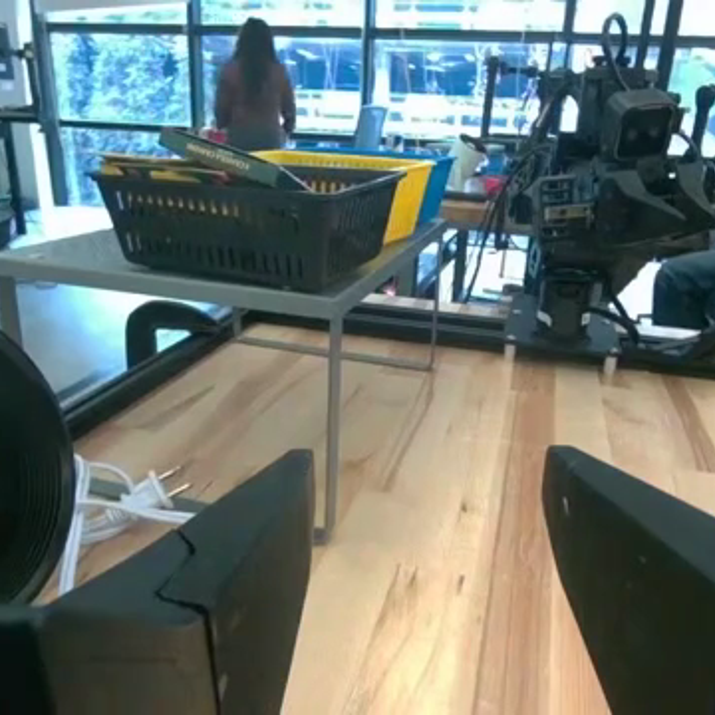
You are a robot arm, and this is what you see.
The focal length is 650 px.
fingers to the black bin at (x=261, y=205) how far
I need it in cm. Number only.
24.6
